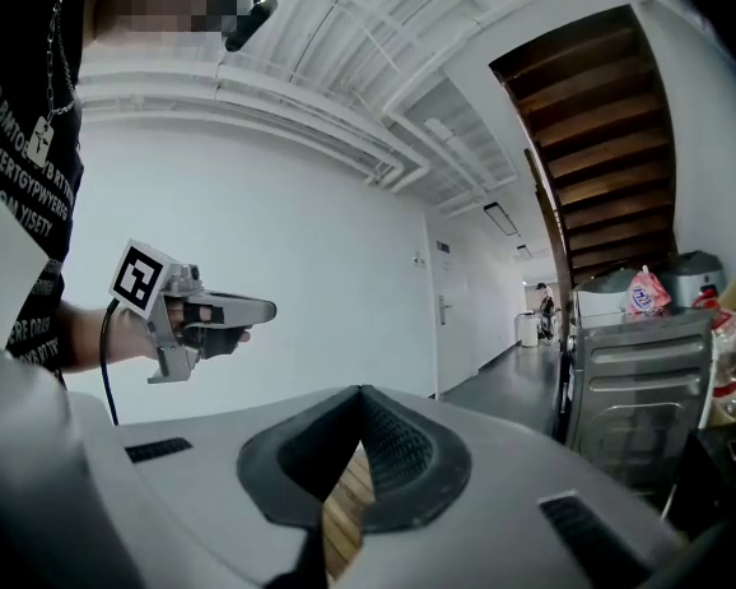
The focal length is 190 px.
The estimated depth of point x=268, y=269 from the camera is 3.6ft.
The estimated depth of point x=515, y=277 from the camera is 15.9ft.
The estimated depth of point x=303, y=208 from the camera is 4.2ft.
